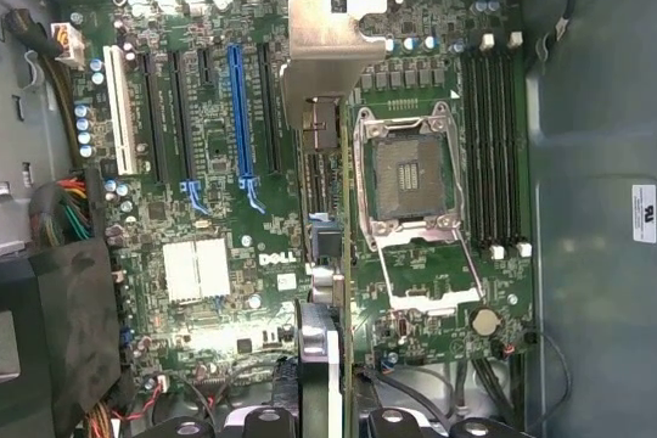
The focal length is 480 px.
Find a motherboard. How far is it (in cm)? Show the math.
Position in the image: (229, 228)
Endpoints: (103, 189), (525, 145)
Span in pixels = sqrt((525 - 103)**2 + (189 - 145)**2) = 424 px
Real span ~ 30.4 cm
Distance = focal length * real span / span in pixels = 480 * 30.4 / 424 = 34.4 cm
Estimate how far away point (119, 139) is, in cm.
32.5
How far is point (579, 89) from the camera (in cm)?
28.9
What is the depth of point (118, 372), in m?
0.326
